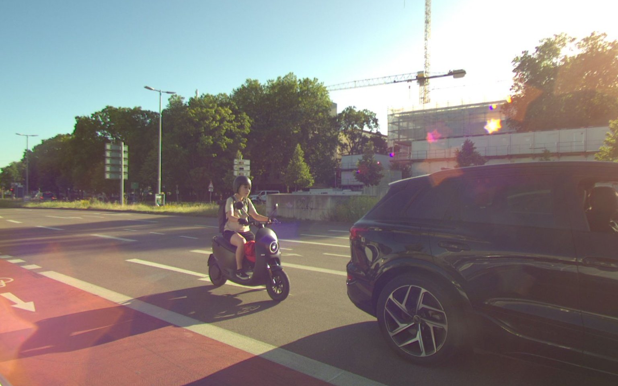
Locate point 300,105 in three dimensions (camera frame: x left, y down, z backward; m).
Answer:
(1.80, -16.86, -78.72)

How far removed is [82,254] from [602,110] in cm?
6181

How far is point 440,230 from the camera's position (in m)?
3.19

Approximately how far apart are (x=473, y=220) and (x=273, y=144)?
77.8 meters

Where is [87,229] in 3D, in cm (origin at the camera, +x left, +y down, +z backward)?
(910, 144, -1665)

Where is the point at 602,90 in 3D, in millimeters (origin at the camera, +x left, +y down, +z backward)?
(-36376, -12342, -48972)

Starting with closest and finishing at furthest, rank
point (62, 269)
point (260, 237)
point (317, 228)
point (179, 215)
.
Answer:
point (260, 237) → point (62, 269) → point (317, 228) → point (179, 215)

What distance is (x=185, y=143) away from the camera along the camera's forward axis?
243 feet

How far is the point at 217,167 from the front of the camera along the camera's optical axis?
205 ft

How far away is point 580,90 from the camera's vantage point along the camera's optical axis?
47797mm

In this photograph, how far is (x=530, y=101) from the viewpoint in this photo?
52.2 metres

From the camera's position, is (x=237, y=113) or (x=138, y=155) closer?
(x=237, y=113)

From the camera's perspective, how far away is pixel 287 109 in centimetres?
7881

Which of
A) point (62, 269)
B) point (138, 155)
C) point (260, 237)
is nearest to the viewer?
point (260, 237)

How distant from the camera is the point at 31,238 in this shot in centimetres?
1355

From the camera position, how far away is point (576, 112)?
154 ft

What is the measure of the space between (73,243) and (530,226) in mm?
12476

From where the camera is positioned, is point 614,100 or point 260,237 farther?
point 614,100

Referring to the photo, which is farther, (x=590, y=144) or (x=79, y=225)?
(x=590, y=144)

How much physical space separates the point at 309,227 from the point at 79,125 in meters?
80.4

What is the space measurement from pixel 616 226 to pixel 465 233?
114cm

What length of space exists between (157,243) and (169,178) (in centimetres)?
5979

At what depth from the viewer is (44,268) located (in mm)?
8069
